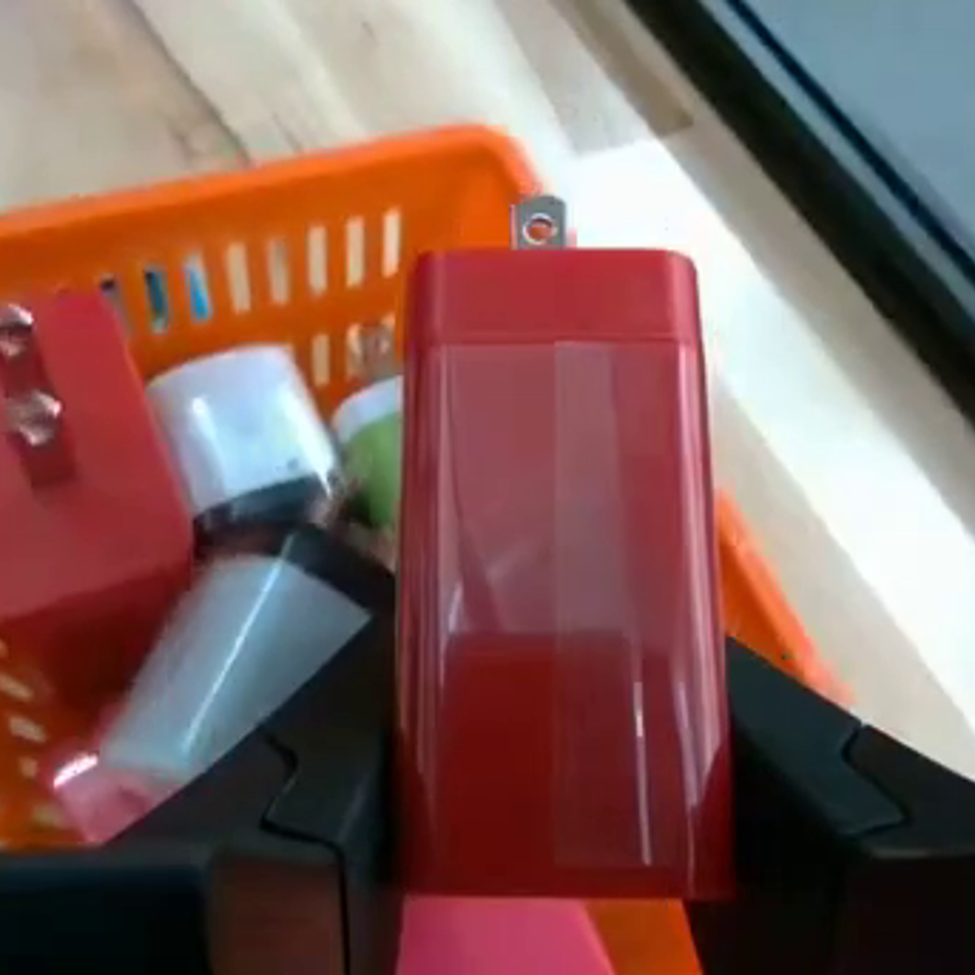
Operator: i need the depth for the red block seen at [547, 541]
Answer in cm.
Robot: The depth is 7.8 centimetres.
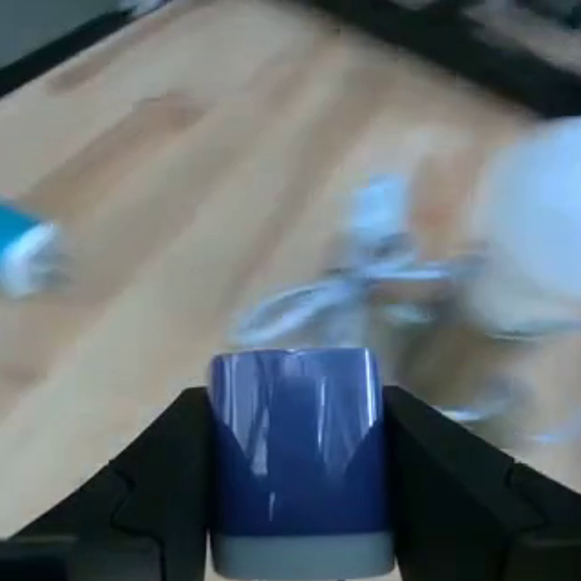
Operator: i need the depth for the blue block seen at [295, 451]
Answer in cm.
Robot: The depth is 8.8 centimetres.
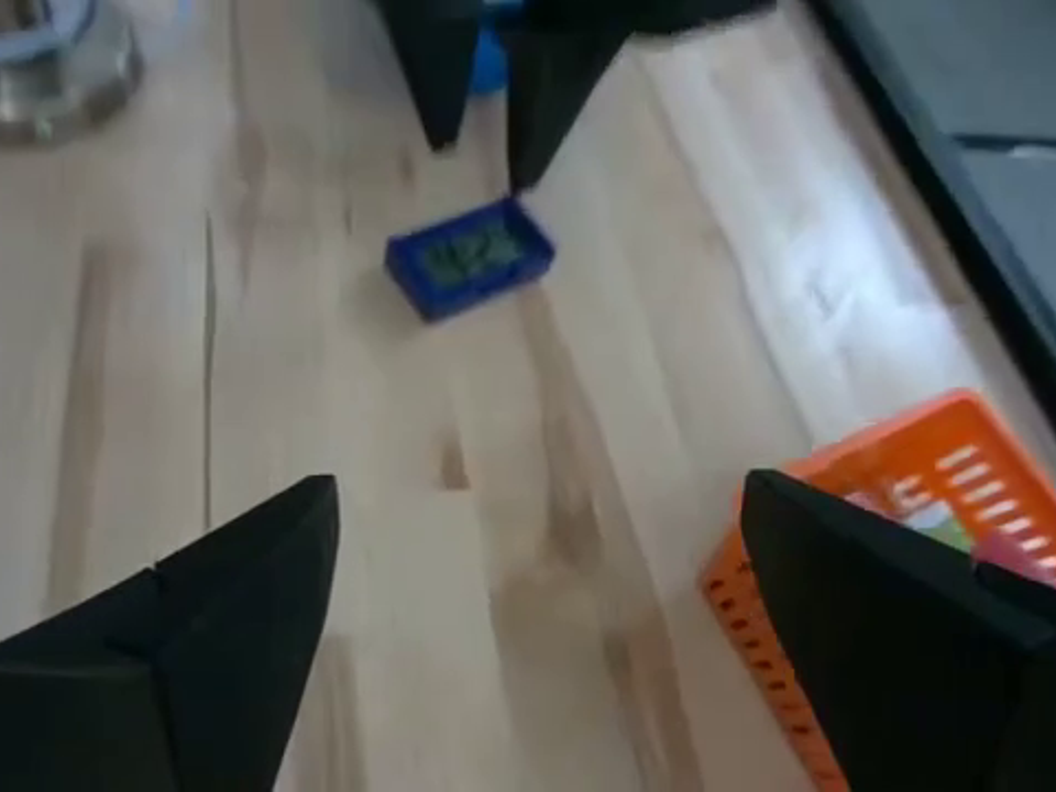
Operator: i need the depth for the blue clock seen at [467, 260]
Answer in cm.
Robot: The depth is 28.8 centimetres.
